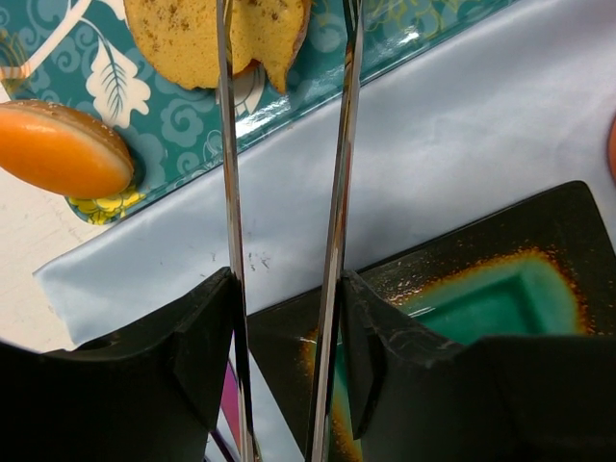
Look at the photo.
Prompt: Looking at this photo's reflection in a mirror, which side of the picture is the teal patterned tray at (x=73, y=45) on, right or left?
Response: Right.

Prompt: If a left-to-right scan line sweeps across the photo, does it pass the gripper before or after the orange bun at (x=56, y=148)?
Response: After.

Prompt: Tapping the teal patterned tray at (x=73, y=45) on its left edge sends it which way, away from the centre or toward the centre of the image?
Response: Toward the centre.

